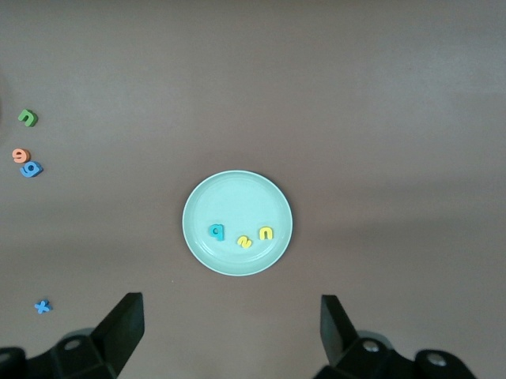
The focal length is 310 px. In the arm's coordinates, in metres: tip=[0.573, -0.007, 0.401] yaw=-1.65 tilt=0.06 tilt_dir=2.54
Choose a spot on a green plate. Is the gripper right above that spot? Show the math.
Green plate: pixel (230, 198)
Spot straight below the gripper: (252, 188)
Error right in the image ~ -0.041 m
Error up in the image ~ -0.019 m
Image right, in the arm's axes = (cos(yaw), sin(yaw)) = (cos(-1.65), sin(-1.65)) = (-0.079, -0.997)
Image up, in the arm's axes = (-sin(yaw), cos(yaw)) = (0.997, -0.079)
Move = error right * image right + error up * image up = -0.041 * (-0.079, -0.997) + (-0.019) * (0.997, -0.079) = (-0.016, 0.042) m
New position = tip + move = (0.573, -0.007) + (-0.016, 0.042) = (0.557, 0.035) m
Length of the move = sqrt((-0.016)**2 + 0.042**2) = 0.045 m
Lined up (within 0.02 m)? 0.045 >= 0.02, so no
